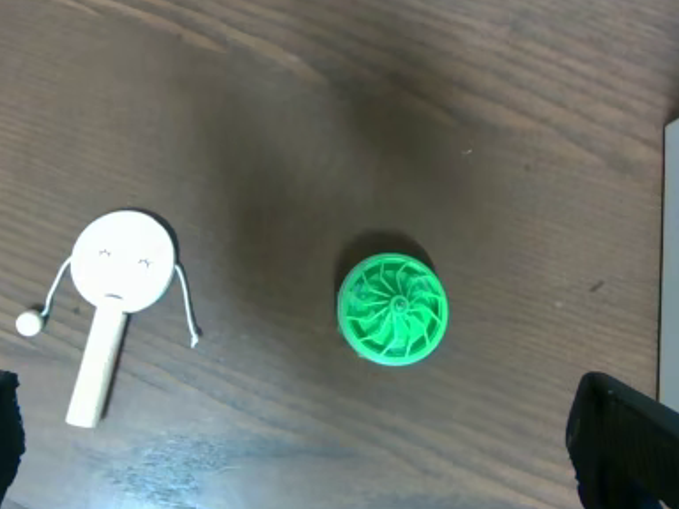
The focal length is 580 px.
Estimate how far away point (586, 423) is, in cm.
8.6
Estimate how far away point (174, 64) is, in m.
0.322
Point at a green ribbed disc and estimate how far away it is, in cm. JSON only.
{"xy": [391, 294], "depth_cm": 26.6}
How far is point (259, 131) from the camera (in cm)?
31.3
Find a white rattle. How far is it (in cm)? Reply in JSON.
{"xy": [124, 264], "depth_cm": 28.2}
